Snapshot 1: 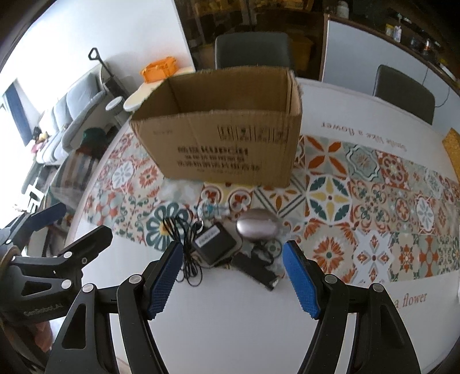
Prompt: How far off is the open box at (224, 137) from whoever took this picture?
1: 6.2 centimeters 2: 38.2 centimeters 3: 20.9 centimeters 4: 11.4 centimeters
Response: 3

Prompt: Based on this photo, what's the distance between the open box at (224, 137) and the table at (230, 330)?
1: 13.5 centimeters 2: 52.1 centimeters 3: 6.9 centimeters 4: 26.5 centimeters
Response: 4

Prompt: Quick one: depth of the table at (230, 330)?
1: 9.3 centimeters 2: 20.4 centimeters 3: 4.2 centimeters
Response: 2

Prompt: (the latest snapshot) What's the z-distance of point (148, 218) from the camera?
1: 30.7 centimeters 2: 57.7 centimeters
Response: 1

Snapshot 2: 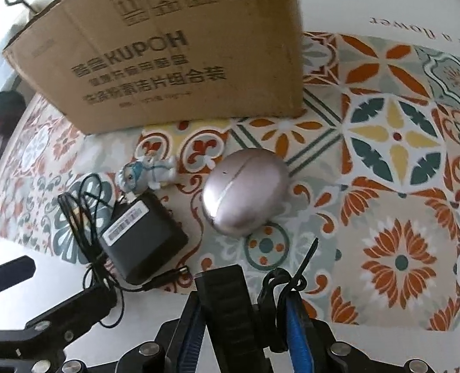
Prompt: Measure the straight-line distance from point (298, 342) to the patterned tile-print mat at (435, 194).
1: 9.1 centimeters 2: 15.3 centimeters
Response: 2

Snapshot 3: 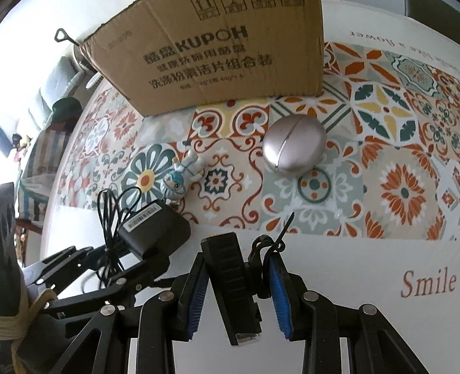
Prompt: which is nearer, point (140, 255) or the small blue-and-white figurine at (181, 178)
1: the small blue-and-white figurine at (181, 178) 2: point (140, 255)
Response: 2

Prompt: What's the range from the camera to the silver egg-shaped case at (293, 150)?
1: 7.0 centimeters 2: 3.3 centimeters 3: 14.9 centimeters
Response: 3

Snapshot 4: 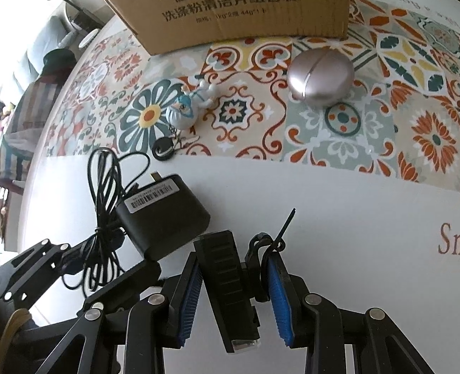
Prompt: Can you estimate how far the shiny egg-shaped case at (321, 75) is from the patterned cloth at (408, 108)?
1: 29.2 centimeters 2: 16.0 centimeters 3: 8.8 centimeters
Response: 3

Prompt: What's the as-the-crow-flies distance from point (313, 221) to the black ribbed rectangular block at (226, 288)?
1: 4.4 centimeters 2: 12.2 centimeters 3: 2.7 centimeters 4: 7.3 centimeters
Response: 4

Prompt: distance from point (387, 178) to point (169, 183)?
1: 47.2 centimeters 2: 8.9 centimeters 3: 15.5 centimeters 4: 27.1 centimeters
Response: 3

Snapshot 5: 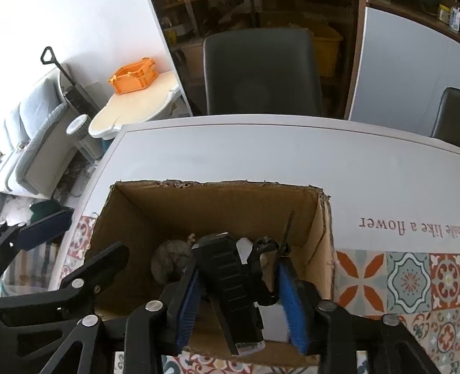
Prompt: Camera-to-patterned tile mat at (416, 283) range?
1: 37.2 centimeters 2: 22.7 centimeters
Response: 2

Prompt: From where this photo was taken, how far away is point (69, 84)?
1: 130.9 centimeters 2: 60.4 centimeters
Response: 1

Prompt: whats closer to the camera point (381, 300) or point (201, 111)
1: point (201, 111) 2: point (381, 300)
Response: 2

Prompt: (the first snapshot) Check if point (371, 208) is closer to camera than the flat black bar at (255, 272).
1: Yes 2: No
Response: 2

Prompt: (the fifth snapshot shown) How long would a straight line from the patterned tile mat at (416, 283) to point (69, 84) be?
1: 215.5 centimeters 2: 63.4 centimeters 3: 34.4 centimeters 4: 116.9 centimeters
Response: 1

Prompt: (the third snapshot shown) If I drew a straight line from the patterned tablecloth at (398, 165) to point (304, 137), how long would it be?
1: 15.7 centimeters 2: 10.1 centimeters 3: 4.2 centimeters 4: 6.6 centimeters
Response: 2

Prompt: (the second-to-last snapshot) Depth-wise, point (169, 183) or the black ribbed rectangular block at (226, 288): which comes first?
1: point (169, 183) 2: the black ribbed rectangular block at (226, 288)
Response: 2

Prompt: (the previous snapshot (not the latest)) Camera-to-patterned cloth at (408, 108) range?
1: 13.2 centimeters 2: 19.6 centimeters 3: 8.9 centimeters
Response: 1

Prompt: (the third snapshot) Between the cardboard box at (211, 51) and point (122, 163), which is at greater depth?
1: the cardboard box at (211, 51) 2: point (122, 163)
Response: 2

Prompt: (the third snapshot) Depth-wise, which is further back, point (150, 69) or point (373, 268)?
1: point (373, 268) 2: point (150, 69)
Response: 2

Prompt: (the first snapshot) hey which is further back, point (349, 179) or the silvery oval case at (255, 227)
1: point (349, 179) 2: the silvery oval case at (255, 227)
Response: 1

